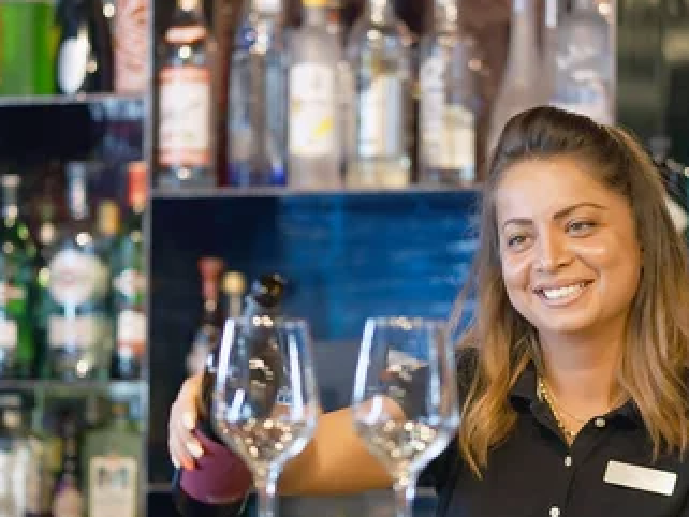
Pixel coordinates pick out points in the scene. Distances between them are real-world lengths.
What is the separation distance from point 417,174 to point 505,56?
0.89 feet

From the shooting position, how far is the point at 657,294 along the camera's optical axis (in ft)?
7.36

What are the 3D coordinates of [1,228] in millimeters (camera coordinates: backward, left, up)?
(-3593, 580, 51)

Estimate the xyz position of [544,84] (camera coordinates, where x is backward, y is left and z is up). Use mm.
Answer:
(-3332, -314, 274)

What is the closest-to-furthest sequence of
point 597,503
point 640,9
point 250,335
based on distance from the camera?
point 250,335 → point 597,503 → point 640,9

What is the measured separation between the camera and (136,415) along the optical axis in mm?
3585

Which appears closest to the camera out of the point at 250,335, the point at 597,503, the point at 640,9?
the point at 250,335

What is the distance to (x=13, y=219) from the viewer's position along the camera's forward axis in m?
3.59

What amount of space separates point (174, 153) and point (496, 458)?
1.25m

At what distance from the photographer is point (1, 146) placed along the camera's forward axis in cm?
361

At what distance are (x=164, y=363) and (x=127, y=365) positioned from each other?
0.45ft

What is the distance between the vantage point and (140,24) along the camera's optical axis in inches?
137

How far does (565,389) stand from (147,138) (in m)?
1.26

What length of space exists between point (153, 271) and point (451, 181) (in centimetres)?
49

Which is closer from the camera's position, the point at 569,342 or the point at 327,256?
the point at 569,342

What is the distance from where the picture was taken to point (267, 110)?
3.36m

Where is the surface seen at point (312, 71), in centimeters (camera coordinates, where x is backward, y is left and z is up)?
(-328, 5, 29)

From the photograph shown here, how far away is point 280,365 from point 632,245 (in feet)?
2.61

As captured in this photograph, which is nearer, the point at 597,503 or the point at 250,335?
the point at 250,335

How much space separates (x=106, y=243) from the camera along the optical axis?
11.7 feet

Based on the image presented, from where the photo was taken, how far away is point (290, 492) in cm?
215

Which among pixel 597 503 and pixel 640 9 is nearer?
pixel 597 503

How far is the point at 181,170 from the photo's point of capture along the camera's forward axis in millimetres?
3327
